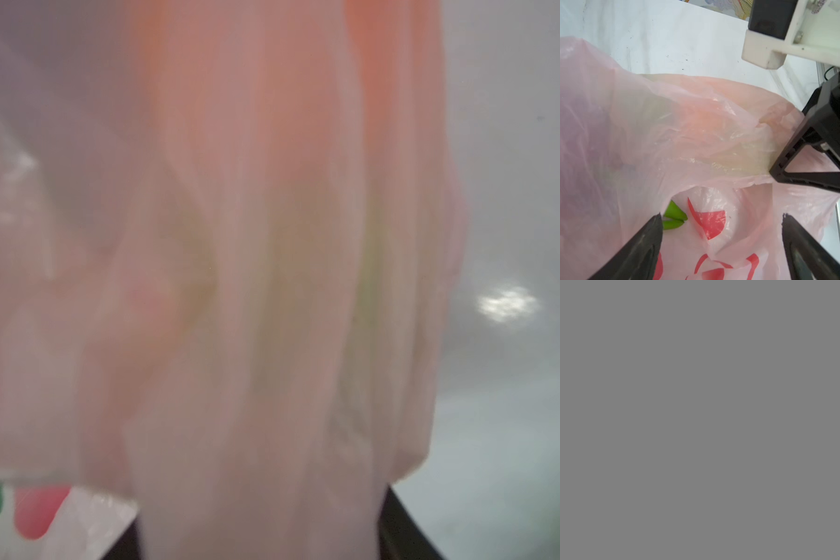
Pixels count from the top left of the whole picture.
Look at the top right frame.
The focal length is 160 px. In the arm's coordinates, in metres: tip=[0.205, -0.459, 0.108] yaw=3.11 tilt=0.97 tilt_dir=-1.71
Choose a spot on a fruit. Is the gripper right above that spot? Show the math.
Fruit: at (673, 215)
Where the gripper would land: (711, 226)
Error right in the picture ≈ -0.039 m
Error up in the picture ≈ 0.010 m
Picture right, in the arm's axes = (cos(yaw), sin(yaw)) = (cos(3.11), sin(3.11)) = (-1.000, 0.032)
Picture up, in the arm's axes = (-sin(yaw), cos(yaw)) = (-0.032, -1.000)
Move = error right · picture right + error up · picture up = -0.039 · (-1.000, 0.032) + 0.010 · (-0.032, -1.000) = (0.039, -0.011) m
New position = tip + move = (0.205, -0.459) + (0.039, -0.011) = (0.244, -0.470) m
Length of the move = √(0.039² + (-0.011)²) = 0.041 m
Lined up (within 0.02 m)? 0.041 ≥ 0.02, so no
